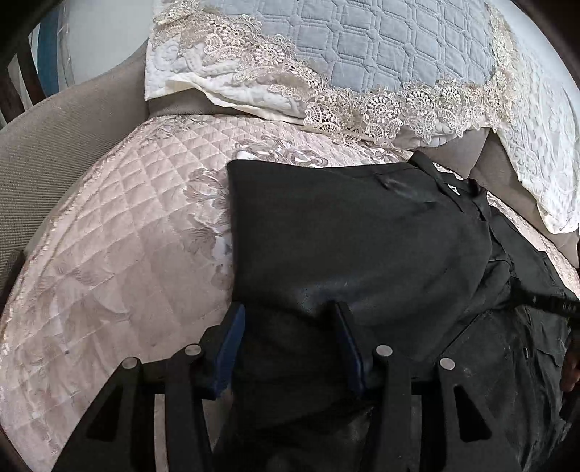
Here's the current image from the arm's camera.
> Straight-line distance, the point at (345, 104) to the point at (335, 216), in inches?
about 8.9 inches
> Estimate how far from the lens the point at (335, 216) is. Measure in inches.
about 5.8 inches
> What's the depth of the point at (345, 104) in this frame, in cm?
about 26.5 centimeters
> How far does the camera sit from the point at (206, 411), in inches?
about 3.3 inches
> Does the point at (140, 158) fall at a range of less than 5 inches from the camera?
nope
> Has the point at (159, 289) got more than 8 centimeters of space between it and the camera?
yep
